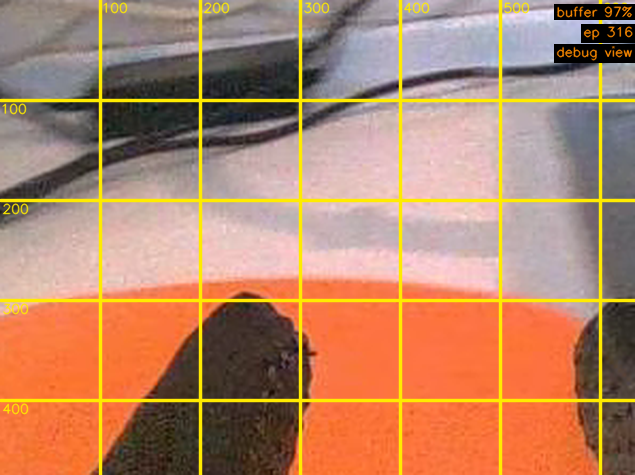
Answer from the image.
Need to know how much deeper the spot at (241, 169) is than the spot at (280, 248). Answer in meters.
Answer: 0.078
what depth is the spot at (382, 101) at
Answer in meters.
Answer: 0.517
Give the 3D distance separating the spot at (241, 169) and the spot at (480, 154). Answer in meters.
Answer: 0.125
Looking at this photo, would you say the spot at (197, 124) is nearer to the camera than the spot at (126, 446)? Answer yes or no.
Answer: no
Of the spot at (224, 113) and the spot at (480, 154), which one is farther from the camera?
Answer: spot at (224, 113)
